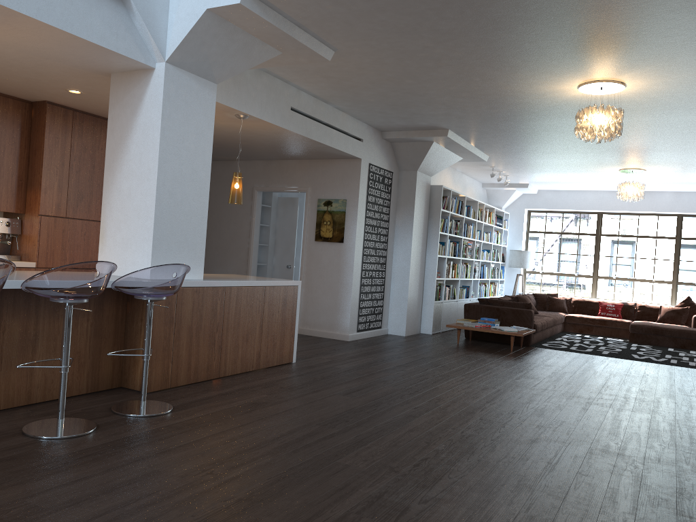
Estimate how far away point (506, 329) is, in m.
8.625
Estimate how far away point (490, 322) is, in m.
9.152
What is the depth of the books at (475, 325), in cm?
884.4
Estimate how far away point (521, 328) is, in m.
8.857
